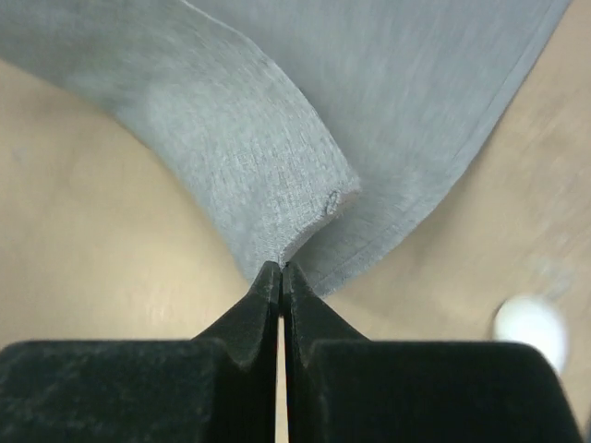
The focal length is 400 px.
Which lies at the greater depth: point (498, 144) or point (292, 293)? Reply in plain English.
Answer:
For point (498, 144) versus point (292, 293), the deeper object is point (498, 144).
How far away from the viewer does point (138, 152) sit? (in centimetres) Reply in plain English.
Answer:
The camera is separated from point (138, 152) by 32.3 cm.
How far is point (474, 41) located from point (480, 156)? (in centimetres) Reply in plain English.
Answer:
Between point (474, 41) and point (480, 156), the distance is 8.2 cm.
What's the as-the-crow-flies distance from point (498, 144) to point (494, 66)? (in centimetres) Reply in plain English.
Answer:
The distance separating point (498, 144) and point (494, 66) is roughly 5.5 cm.
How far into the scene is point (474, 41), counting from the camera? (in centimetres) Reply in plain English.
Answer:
From the look of it, point (474, 41) is 28.7 cm from the camera.
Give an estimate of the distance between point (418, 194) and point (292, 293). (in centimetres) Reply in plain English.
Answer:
The vector from point (418, 194) to point (292, 293) has a length of 20.3 cm.
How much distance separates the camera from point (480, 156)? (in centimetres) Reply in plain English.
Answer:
From the viewpoint of this photo, point (480, 156) is 28.3 cm away.
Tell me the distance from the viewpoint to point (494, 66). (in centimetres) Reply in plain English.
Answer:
From the viewpoint of this photo, point (494, 66) is 28.4 cm away.
